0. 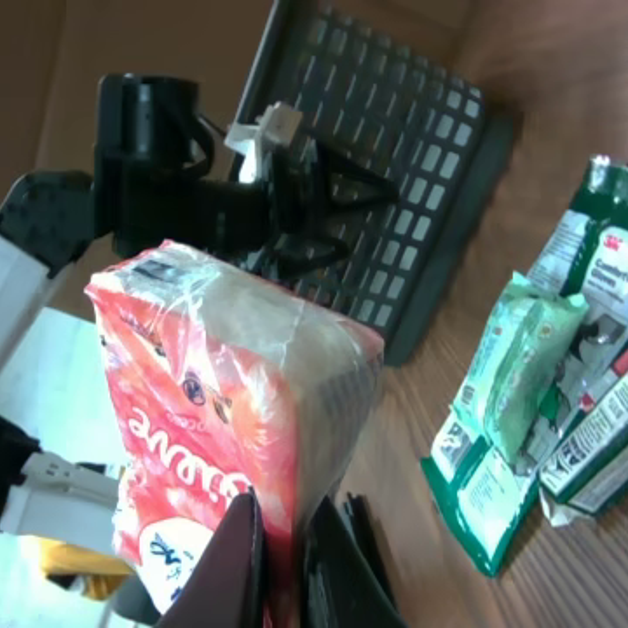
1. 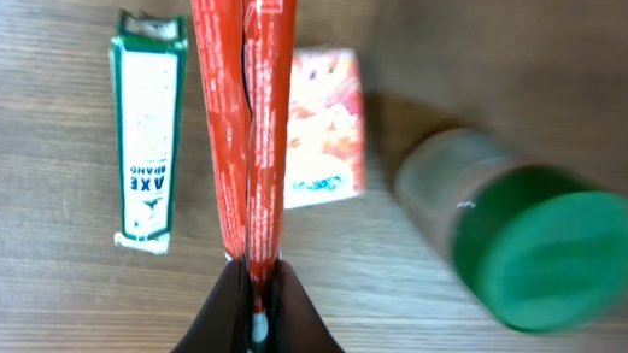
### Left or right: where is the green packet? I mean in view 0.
right

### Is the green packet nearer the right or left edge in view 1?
left

